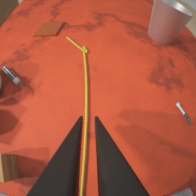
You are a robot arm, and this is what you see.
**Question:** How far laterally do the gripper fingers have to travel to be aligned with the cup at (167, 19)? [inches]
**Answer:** Right by 5.9 in.

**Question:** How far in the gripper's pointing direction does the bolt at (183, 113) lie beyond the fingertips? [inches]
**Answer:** 1.0 in.

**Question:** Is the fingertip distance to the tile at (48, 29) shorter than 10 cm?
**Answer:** No.

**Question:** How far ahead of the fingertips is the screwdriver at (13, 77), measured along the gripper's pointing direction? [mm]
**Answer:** 68 mm.

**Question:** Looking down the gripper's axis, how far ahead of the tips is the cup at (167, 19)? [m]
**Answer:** 0.103 m.

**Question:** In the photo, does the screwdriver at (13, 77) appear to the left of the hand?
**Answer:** Yes.

